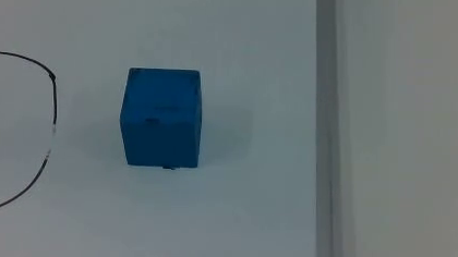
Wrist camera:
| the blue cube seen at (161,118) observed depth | 42.6 cm |
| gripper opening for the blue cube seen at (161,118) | 5.3 cm |
